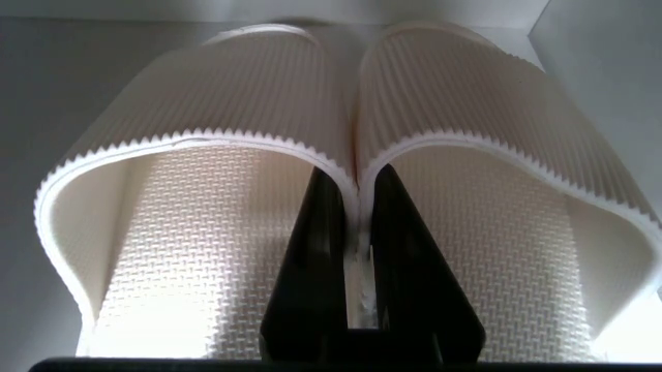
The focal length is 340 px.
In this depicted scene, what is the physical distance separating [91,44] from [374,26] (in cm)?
18.8

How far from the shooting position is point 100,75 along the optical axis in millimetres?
203

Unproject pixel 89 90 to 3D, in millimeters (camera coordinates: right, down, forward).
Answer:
(-138, -55, 196)

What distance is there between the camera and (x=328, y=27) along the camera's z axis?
0.241 meters

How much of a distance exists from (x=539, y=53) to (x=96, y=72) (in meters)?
0.278

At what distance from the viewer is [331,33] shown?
23.8cm

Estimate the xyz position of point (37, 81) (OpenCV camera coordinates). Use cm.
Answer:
(-16.8, -6.0, 19.7)

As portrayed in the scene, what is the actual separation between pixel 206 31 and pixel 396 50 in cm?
15.0

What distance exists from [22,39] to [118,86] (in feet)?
0.256

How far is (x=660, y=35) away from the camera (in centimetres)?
13.9

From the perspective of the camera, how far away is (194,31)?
231mm

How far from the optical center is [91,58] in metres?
0.211

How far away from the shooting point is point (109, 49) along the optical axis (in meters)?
0.216

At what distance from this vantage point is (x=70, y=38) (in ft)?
0.719
